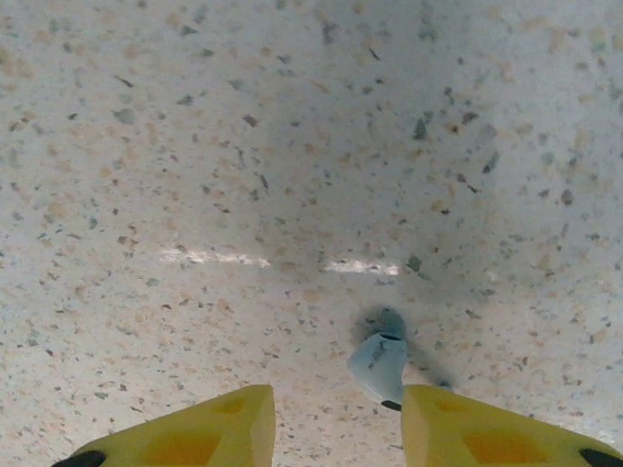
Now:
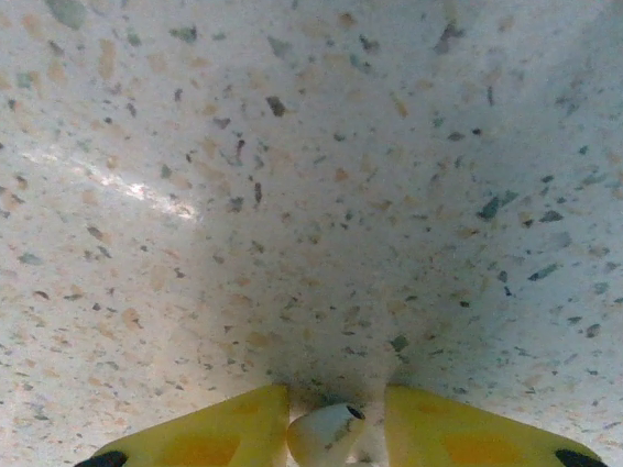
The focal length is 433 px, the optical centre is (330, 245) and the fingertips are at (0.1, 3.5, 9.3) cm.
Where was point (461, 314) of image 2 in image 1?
[448, 221]
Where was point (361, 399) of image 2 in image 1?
[411, 325]
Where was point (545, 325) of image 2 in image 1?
[522, 207]
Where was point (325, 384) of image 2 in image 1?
[376, 320]
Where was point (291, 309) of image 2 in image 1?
[322, 261]
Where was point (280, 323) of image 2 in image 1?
[320, 276]
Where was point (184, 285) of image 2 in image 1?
[247, 268]
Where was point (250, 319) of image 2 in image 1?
[299, 280]
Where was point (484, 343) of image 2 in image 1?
[481, 240]
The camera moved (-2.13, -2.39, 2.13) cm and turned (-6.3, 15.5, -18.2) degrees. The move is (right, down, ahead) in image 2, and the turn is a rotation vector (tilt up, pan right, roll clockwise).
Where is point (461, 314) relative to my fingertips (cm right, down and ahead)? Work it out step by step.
In image 1: (448, 221)
Lens distortion: small
Without the rotation = (448, 221) rotated by (6.3, -15.5, 18.2) degrees = (339, 194)
Parallax in x = 339 − 461 = -122 px
Pixels from centre = 339 − 330 = 9 px
Depth = (focal length × move right − pixels from centre × move ahead) / parallax = (433 × (-2.13) − 9 × 2.13) / (-122) = (-922.29 − 19.17) / (-122) = -941.46 / (-122) = 7.7 cm
Right of the camera = (x − centre x) × depth / focal length = (461 − 330) × 7.7 / 433 = 2.3 cm
Down from the camera = (y − centre y) × depth / focal length = (314 − 245) × 7.7 / 433 = 1.2 cm
Offset = (right, down, depth) − fingertips = (2.3, 1.2, 7.7) − (0.1, 3.5, 9.3) = (2.2, -2.3, -1.6) cm
Is that point where the fingertips would close? no
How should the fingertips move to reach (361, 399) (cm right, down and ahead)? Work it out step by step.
In image 1: (411, 325)
Lens distortion: small
Without the rotation = (411, 325) rotated by (6.3, -15.5, 18.2) degrees = (273, 279)
Parallax in y = 279 − 399 = -120 px
Pixels from centre = 279 − 245 = 34 px
Depth = (focal length × move down − pixels from centre × move ahead) / parallax = (433 × (-2.39) − 34 × 2.13) / (-120) = (-1034.87 − 72.42) / (-120) = -1107.29 / (-120) = 9.2 cm
Right of the camera = (x − centre x) × depth / focal length = (361 − 330) × 9.2 / 433 = 0.7 cm
Down from the camera = (y − centre y) × depth / focal length = (399 − 245) × 9.2 / 433 = 3.3 cm
Offset = (right, down, depth) − fingertips = (0.7, 3.3, 9.2) − (0.1, 3.5, 9.3) = (0.6, -0.2, -0.1) cm
Is that point where the fingertips would close? yes
